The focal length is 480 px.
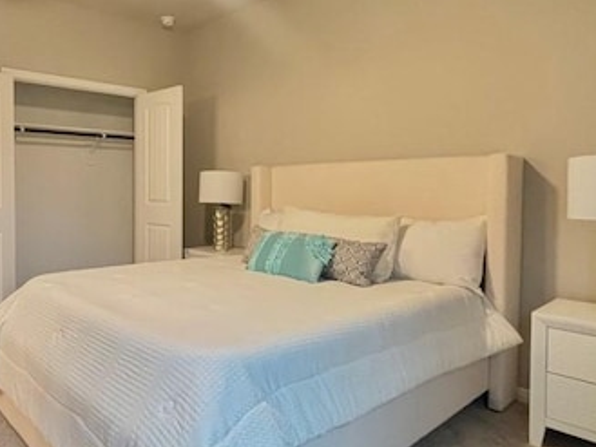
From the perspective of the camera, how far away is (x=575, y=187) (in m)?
2.44

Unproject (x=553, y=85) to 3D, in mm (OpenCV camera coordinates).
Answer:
(1311, -753, 2911)

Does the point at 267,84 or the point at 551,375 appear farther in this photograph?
the point at 267,84

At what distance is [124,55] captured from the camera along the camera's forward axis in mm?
4318

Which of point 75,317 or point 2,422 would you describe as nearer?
point 75,317

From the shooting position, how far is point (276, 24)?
4060 mm

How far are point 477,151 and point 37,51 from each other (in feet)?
11.4

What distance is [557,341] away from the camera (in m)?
2.50

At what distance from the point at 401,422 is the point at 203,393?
115cm

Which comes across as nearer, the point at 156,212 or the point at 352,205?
the point at 352,205

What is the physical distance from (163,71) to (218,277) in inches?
116

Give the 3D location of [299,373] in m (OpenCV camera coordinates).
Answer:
(-0.01, 0.48, 1.62)

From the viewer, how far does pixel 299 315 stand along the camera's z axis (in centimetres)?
191

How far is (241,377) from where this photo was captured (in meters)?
1.41

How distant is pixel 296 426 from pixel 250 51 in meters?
3.51

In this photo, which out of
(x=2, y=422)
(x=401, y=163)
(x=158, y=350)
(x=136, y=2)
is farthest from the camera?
(x=136, y=2)

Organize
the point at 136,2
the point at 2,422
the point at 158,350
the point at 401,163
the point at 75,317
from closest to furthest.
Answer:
1. the point at 158,350
2. the point at 75,317
3. the point at 2,422
4. the point at 401,163
5. the point at 136,2

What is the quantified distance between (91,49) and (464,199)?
11.0 feet

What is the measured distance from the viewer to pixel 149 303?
6.49ft

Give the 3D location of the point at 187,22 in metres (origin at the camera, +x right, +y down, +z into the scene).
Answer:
(-1.13, -2.04, 4.59)

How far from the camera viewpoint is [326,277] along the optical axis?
9.11ft

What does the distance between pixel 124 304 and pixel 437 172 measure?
2.08 metres

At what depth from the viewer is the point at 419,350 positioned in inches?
87.5
